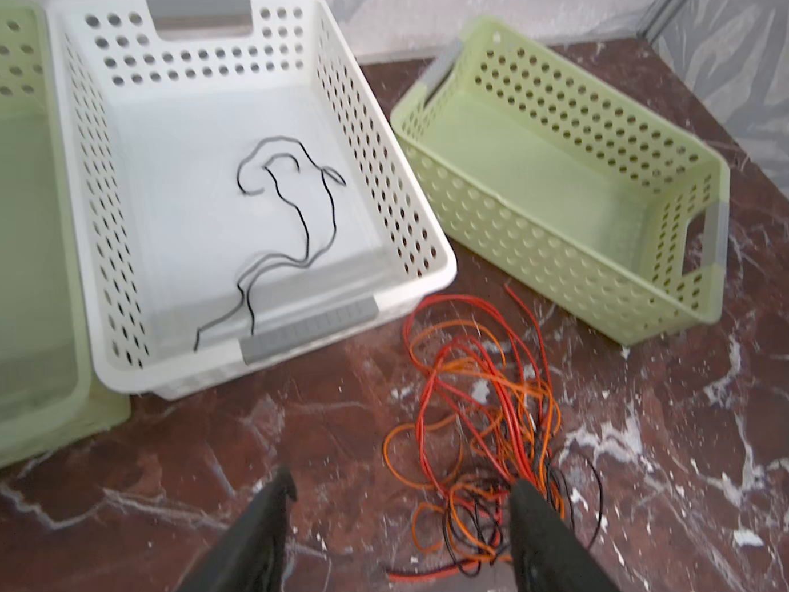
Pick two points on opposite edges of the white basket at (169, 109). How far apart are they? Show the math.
Physical size ≈ 20.9 cm
Edges: (72, 203), (403, 156)
Apparent size = sqrt((403 - 72)^2 + (203 - 156)^2) = 334 px
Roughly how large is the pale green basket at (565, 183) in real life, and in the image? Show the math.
Physical size ≈ 29.7 cm
Edges: (413, 85), (723, 281)
Apparent size = sqrt((723 - 413)^2 + (281 - 85)^2) = 367 px
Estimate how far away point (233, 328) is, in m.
0.29
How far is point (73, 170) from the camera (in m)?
0.23
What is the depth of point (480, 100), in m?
0.46
